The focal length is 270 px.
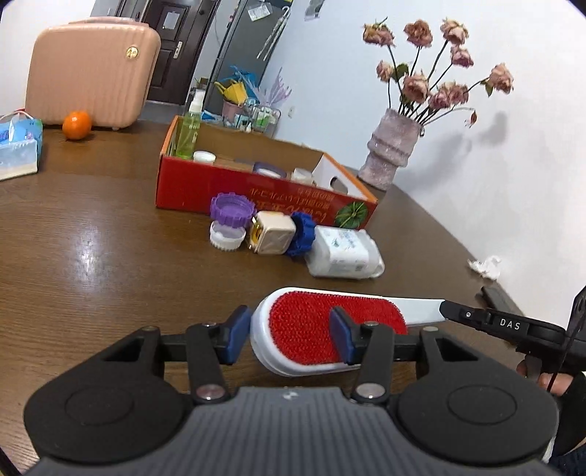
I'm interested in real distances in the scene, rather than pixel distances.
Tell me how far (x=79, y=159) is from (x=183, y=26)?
4558 millimetres

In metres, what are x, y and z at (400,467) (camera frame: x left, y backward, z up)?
(-0.020, -0.034, -0.040)

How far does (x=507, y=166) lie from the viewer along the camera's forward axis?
576mm

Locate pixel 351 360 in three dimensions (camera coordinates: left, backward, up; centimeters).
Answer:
(-2.3, -9.8, -4.5)

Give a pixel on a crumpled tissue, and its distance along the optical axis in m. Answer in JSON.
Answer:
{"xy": [485, 266], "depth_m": 0.572}

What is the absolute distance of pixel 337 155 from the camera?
1364 millimetres

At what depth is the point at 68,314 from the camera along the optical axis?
158 millimetres

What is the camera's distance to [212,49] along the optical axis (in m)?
3.520

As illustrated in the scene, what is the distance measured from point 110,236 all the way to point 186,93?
469.5 cm

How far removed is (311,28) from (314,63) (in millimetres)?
494

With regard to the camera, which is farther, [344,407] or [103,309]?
[103,309]

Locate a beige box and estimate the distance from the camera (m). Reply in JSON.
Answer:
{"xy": [273, 236], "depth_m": 0.308}

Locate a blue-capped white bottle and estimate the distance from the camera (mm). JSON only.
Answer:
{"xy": [341, 253], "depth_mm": 309}

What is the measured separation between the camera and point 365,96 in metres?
1.188

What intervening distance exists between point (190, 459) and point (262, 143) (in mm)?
543

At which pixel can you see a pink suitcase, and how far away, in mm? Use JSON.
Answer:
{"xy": [92, 70], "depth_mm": 350}

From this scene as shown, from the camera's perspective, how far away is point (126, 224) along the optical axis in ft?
0.879

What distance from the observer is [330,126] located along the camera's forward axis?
4.712ft

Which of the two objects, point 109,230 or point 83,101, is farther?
point 83,101

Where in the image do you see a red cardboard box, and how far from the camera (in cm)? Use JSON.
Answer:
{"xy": [264, 198], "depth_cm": 35.0}

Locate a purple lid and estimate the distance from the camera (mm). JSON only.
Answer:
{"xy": [233, 211], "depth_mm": 314}

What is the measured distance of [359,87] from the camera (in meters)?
1.236

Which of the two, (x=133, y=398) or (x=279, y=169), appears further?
(x=279, y=169)
